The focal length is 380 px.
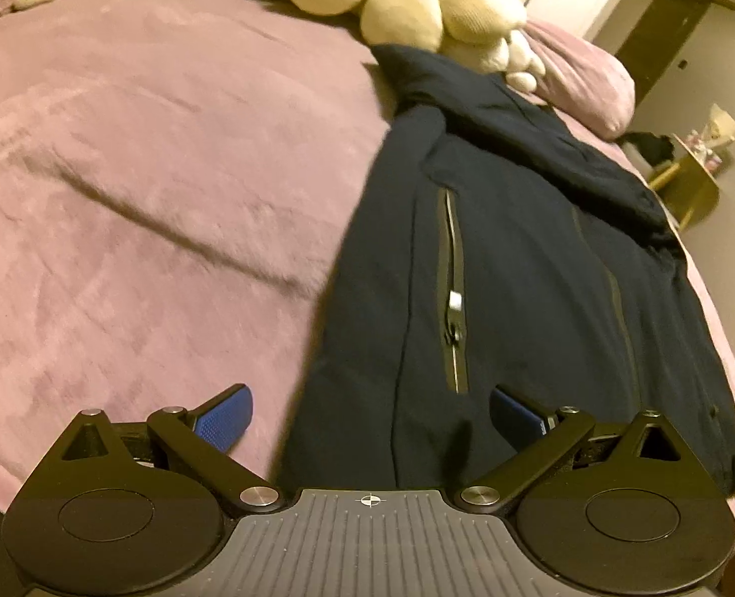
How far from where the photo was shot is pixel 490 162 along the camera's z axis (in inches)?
14.31

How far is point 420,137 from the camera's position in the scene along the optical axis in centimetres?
29.6

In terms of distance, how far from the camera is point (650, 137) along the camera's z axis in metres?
1.868

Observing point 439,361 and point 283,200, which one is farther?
point 283,200

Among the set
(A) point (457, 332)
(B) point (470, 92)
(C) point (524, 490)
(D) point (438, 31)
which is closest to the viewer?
(C) point (524, 490)

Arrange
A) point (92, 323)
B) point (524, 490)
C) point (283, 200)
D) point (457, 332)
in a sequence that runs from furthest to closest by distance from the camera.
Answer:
point (283, 200), point (457, 332), point (92, 323), point (524, 490)

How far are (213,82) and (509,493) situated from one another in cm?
38.4

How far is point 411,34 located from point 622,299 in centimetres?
53.0

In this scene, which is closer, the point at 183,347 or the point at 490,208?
the point at 183,347

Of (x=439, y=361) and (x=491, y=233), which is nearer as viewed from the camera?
(x=439, y=361)

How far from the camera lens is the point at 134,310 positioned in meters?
0.160

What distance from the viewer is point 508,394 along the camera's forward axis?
12.3 centimetres

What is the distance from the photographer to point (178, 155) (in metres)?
0.228

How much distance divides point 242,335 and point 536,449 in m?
0.146

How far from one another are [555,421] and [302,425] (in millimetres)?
98

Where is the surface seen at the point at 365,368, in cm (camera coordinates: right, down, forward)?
(-0.1, 3.2, 16.8)

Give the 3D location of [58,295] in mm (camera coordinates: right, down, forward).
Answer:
(-153, -1, 139)

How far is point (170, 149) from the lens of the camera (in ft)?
0.746

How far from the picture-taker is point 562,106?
2.624ft

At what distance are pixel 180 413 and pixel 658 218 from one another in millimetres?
612

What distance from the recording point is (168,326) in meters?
0.164

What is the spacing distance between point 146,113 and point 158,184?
97mm

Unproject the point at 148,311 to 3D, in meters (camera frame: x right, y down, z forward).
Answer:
(-0.109, 0.006, 0.164)
